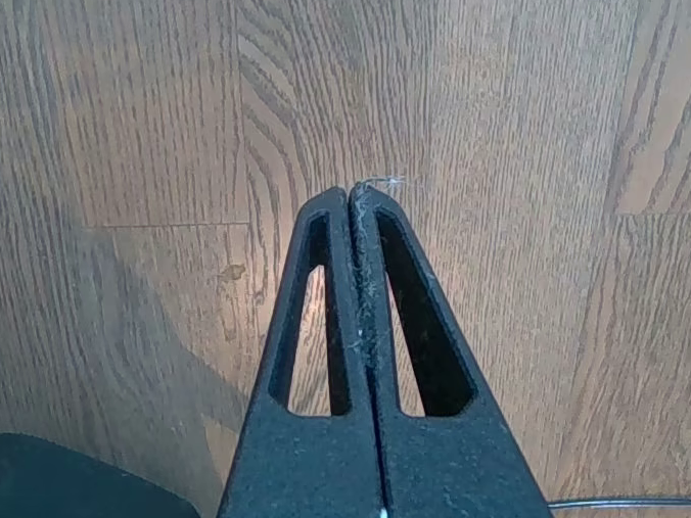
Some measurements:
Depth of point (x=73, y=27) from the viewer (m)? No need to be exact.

The camera is separated from point (x=73, y=27) by 0.40 meters.

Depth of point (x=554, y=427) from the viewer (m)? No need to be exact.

The camera is separated from point (x=554, y=427) by 0.55 meters.

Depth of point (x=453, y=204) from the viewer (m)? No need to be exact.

The camera is separated from point (x=453, y=204) by 0.47 meters.

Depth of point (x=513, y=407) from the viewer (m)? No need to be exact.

The camera is separated from point (x=513, y=407) by 0.54 meters.

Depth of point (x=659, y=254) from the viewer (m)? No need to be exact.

The camera is separated from point (x=659, y=254) by 0.49 meters.

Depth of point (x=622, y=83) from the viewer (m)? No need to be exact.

The camera is separated from point (x=622, y=83) by 0.43 meters.

